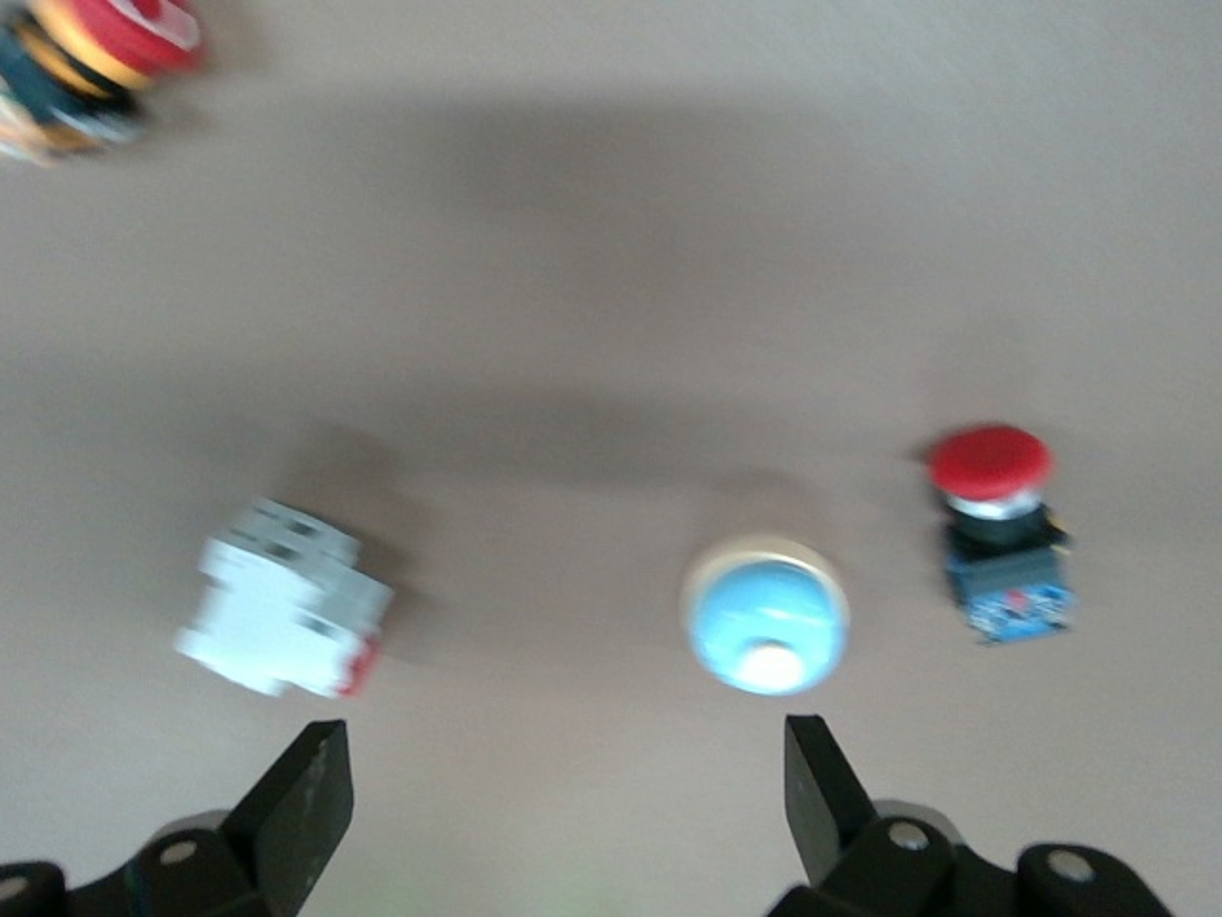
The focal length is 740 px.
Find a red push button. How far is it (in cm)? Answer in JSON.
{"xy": [997, 526], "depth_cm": 25.5}
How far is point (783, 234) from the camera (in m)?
0.245
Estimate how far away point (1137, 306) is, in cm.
24.0
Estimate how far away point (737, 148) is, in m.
0.235
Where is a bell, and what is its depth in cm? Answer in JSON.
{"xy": [764, 614], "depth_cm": 27.9}
